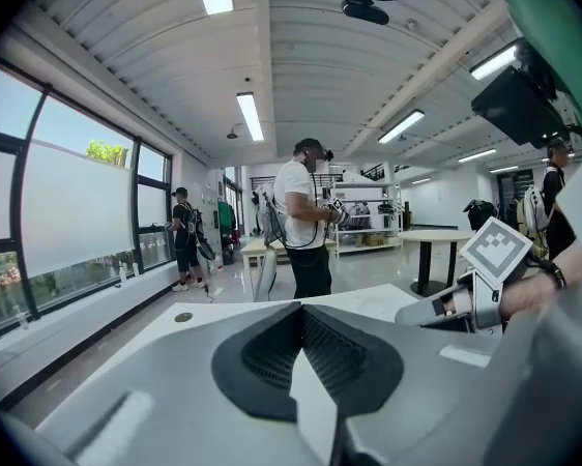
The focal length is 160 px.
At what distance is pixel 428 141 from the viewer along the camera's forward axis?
2388 mm

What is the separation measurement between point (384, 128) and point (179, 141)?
3788 millimetres

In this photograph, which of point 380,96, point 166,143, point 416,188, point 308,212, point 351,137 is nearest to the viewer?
point 308,212

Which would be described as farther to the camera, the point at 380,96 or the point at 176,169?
the point at 176,169

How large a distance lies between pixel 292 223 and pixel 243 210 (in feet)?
13.440

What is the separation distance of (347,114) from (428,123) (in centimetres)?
158.9

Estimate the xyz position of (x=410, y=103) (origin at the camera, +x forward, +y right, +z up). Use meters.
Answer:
(1.503, 1.779, 1.960)

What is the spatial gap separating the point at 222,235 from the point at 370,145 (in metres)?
4.101

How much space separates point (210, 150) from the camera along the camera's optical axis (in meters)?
3.081

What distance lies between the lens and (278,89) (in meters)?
1.622

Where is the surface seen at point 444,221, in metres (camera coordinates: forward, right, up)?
(3.322, 4.470, 0.309)

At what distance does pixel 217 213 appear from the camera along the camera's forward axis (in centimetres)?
321.8

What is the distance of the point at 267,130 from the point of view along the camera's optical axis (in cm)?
255.2

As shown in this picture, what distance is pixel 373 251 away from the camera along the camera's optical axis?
342.3 cm

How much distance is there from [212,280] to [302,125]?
125.16 inches

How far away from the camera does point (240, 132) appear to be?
2590 mm

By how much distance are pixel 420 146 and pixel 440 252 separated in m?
2.443

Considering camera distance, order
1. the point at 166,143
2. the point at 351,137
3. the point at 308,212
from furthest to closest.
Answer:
1. the point at 351,137
2. the point at 166,143
3. the point at 308,212

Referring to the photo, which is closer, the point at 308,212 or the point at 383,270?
the point at 308,212

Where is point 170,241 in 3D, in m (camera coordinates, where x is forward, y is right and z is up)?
(2.503, -2.243, -0.179)

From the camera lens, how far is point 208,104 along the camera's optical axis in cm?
176.6

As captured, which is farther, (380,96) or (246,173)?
(246,173)

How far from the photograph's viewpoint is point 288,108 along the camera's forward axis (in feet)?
6.565
